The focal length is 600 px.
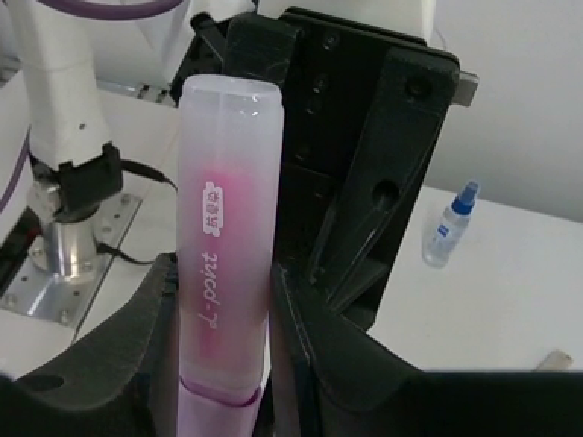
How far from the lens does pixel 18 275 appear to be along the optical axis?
62.5 centimetres

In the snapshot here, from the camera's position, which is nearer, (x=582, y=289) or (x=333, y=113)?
(x=333, y=113)

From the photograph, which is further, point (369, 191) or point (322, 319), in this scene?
point (369, 191)

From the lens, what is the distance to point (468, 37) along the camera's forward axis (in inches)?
31.53

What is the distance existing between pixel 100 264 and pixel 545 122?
2.100 ft

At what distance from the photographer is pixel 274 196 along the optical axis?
13.3 centimetres

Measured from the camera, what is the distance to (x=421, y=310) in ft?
2.33

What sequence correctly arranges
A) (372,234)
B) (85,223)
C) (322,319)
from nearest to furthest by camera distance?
1. (322,319)
2. (372,234)
3. (85,223)

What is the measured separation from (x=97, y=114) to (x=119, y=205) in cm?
21.2

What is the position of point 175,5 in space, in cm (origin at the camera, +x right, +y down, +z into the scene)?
(-6.4, -11.7, 31.7)

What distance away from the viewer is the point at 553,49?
79.5 cm

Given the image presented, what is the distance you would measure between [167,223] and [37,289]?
171mm

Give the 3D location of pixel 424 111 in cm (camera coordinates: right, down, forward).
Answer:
(3.9, -3.2, 18.1)

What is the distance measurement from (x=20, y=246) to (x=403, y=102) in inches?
23.10

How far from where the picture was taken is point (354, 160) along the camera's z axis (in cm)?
18.7

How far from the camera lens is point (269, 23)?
0.612 feet

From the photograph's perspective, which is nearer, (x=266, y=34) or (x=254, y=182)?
(x=254, y=182)

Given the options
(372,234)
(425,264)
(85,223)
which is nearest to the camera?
(372,234)

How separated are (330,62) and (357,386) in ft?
0.46

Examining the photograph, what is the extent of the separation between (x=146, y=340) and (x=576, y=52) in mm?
837

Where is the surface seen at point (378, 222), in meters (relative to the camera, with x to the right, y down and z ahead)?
(0.026, 0.001, 0.186)

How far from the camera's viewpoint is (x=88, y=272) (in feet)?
2.09

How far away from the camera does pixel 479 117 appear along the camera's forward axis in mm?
881
